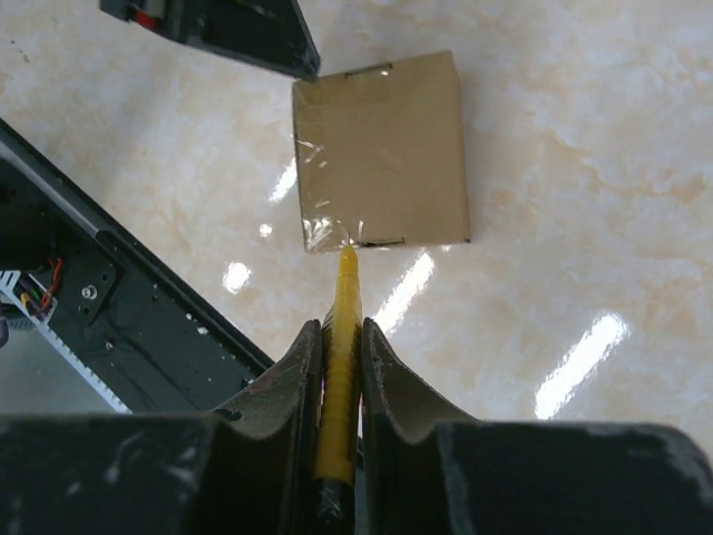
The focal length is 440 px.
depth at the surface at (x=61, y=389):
0.437 metres
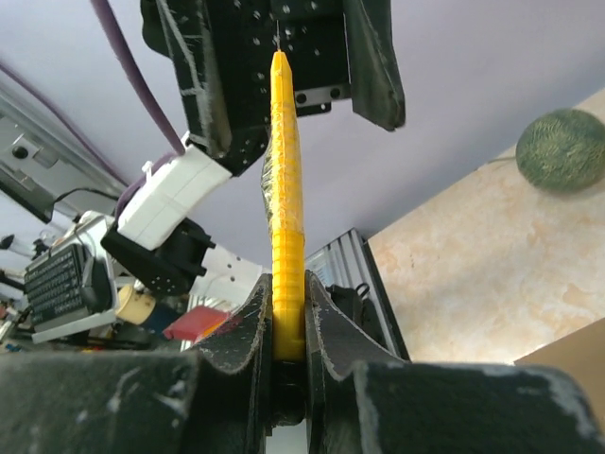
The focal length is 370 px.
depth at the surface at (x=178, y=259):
0.471 metres
